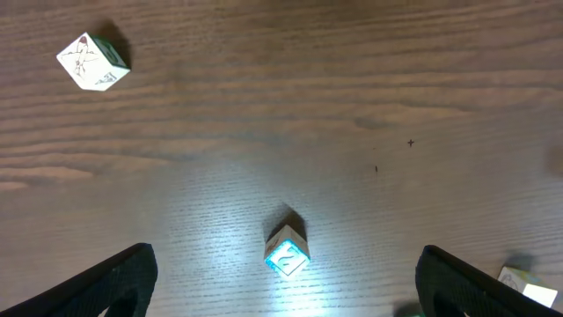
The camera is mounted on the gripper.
Prompt: Question for the scene: gripper goes 10 in ahead in its facing direction — is the blue-faced block @ (288,252) still beyond it? (yes/no)
Response: No

